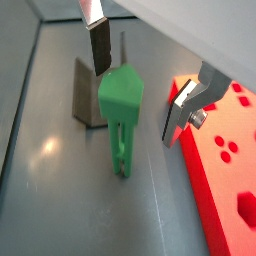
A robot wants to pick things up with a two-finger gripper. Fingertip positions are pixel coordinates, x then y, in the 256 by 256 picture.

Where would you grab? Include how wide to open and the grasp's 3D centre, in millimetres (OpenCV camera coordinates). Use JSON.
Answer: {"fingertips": [[92, 107], [150, 107]], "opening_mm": 64, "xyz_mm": [-4, -17, 172]}

